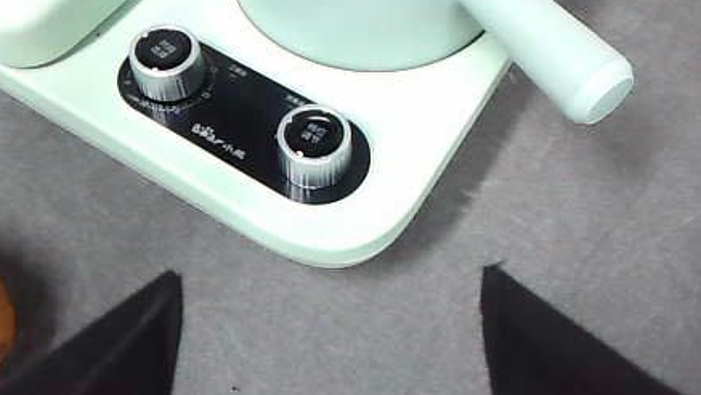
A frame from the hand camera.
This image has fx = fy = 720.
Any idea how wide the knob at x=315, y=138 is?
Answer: approx. 0.03m
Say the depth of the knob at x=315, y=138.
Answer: approx. 0.32m
